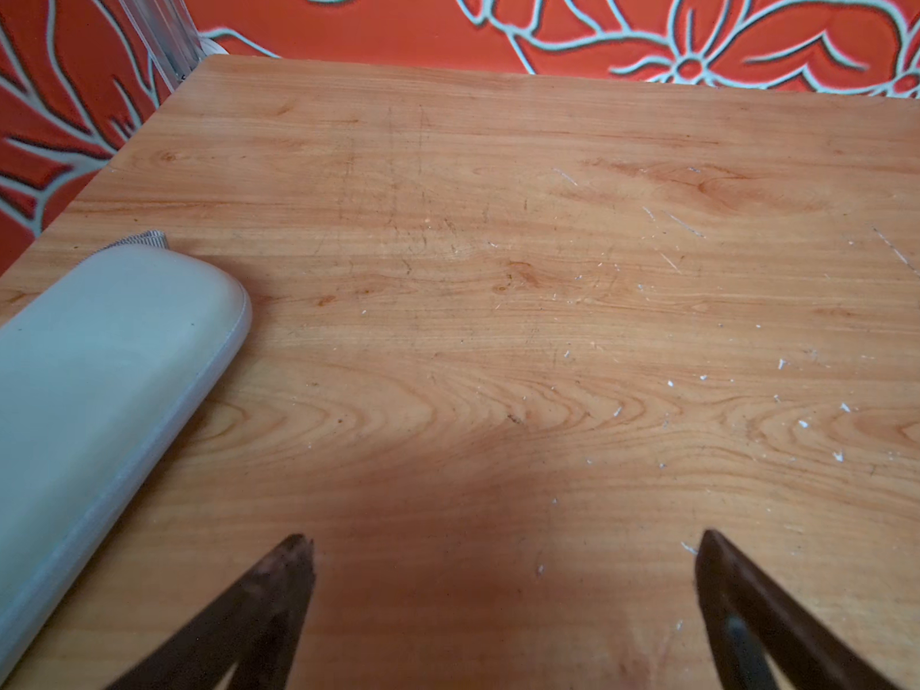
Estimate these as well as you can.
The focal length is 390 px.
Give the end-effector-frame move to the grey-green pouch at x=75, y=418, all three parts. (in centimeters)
Left by 13.9 cm, up by 0.7 cm and forward by 4.0 cm

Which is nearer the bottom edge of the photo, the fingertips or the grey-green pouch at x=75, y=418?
The fingertips

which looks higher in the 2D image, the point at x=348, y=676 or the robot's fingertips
The robot's fingertips

